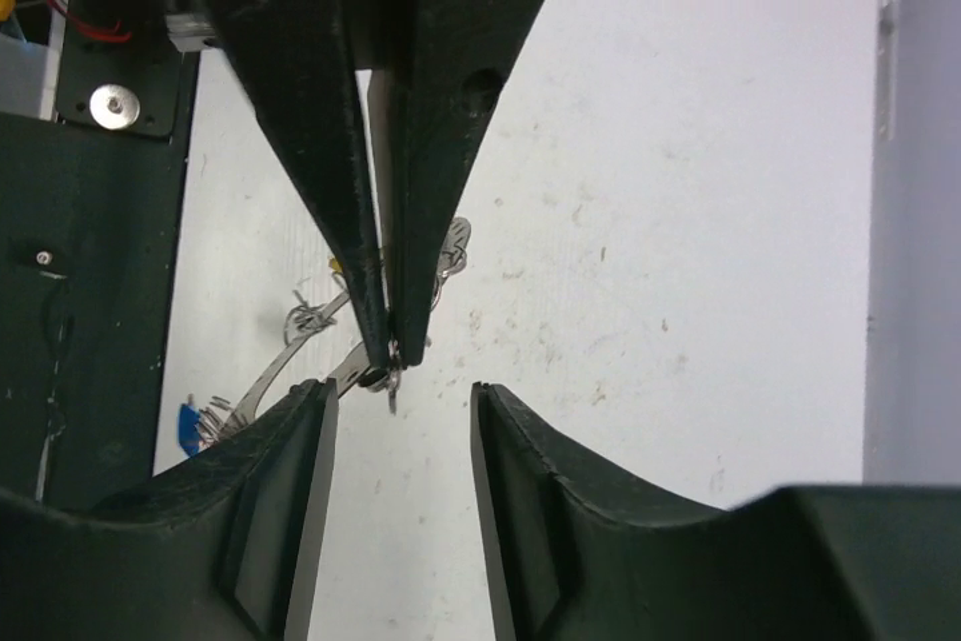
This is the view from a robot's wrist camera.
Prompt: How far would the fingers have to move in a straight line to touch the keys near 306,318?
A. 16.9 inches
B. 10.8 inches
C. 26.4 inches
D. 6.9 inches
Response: B.

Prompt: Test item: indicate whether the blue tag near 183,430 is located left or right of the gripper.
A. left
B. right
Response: A.

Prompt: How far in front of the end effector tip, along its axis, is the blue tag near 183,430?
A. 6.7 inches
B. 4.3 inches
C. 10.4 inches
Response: B.

